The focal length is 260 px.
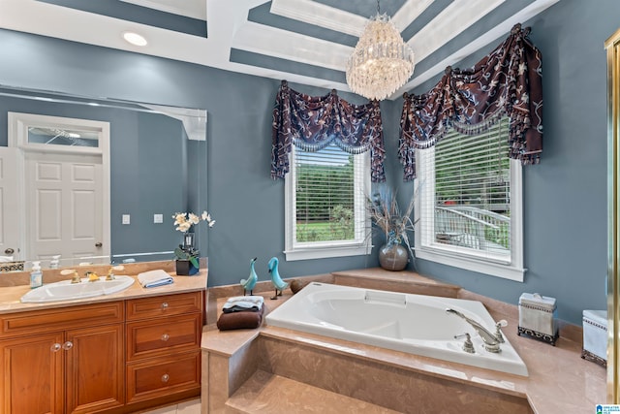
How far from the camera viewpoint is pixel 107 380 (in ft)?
5.63

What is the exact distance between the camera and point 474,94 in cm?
204

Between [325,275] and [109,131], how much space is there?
2.40 metres

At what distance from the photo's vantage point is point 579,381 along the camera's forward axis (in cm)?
127

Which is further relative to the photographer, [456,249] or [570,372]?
[456,249]

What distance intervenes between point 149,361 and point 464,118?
306 cm

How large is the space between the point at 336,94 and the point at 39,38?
2.50 m

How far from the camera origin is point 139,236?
2248 mm

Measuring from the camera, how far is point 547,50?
170 centimetres

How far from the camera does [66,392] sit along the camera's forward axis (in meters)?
1.63

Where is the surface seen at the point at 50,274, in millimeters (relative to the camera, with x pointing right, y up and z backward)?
(-1995, -522, -1983)

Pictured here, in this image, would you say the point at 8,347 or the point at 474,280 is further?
the point at 474,280

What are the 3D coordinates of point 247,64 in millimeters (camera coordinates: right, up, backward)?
(-588, 1341, -2426)

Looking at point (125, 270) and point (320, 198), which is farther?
point (320, 198)

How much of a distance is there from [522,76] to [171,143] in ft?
9.13

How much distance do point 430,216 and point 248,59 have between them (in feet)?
7.90

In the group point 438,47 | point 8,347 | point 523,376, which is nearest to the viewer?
point 523,376

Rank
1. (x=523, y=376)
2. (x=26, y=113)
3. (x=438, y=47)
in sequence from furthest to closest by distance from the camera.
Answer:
(x=438, y=47), (x=26, y=113), (x=523, y=376)

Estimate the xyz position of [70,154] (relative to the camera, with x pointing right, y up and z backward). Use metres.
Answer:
(-1.88, 0.41, -2.02)

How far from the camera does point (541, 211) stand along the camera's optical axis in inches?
69.9

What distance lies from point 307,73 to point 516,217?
225 centimetres

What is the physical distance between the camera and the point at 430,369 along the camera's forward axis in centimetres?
135

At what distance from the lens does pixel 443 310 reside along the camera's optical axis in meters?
2.03
